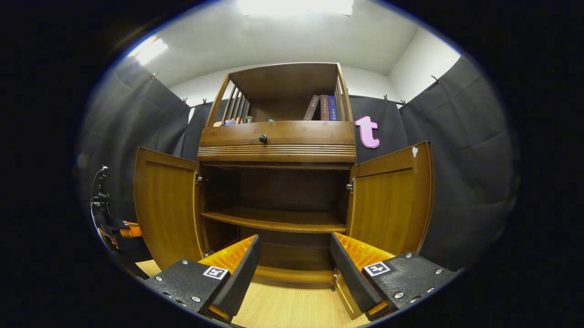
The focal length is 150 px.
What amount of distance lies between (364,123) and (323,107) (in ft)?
1.499

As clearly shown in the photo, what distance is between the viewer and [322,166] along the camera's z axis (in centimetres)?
41.2

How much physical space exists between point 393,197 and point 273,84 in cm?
86.4

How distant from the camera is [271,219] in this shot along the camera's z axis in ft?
1.716

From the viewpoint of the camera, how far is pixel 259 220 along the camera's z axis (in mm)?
494

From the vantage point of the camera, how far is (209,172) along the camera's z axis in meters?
0.525

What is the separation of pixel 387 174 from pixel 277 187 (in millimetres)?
669

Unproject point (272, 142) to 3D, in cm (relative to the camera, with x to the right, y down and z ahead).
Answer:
(-6.2, -8.6, 43.1)

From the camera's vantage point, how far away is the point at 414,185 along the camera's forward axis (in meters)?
0.143

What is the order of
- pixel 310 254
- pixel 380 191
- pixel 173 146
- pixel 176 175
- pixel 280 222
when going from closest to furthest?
pixel 380 191 < pixel 176 175 < pixel 280 222 < pixel 310 254 < pixel 173 146

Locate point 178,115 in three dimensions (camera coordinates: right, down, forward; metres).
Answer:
(-1.065, -0.542, 0.949)

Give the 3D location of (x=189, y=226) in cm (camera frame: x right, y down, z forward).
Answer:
(-36.8, 23.8, 37.6)

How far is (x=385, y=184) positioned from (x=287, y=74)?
0.760 meters

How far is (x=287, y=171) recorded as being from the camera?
2.732 ft

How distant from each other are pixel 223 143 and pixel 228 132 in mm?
48

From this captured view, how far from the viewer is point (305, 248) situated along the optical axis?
772 mm

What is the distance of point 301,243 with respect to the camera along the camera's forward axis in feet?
2.538

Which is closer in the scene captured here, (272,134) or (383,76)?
(272,134)

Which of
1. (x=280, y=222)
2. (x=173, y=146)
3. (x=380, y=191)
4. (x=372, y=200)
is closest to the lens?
(x=380, y=191)

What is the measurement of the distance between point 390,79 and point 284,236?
288.0cm

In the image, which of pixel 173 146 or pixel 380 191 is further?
pixel 173 146

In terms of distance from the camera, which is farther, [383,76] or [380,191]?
[383,76]

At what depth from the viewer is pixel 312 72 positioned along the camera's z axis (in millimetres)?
605
